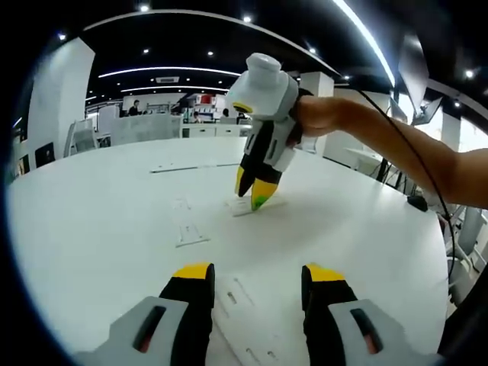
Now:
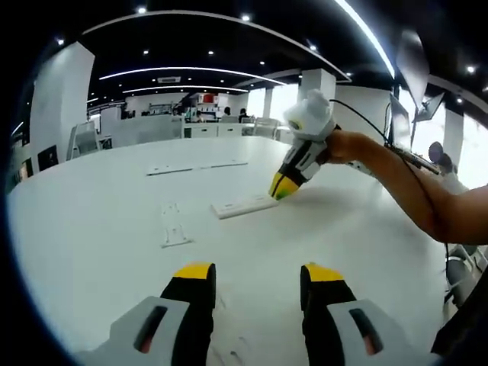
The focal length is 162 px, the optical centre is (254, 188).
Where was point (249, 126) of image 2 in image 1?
[247, 128]
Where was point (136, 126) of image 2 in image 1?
[134, 125]
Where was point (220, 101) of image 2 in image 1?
[218, 103]
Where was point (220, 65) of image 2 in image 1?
[219, 66]
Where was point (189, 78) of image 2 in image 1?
[187, 79]
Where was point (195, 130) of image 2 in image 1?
[193, 130]
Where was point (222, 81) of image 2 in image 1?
[220, 82]
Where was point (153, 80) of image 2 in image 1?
[152, 80]
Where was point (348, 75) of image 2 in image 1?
[347, 79]
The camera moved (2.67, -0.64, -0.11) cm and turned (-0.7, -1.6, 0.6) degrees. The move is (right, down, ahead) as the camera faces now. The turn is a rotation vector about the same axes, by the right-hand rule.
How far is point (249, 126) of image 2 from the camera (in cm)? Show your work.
In image 1: (247, 128)
Lens distortion: small
With the camera's turn undone = (247, 128) rotated by (0.7, 1.6, -0.6) degrees = (251, 126)
Parallax in x = 251 - 249 = 2 px, too small to triangulate
Depth by eye ≈ 259.5 cm
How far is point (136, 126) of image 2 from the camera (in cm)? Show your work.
In image 1: (134, 125)
Lens distortion: too large to triangulate
Depth by eye ≈ 80.6 cm
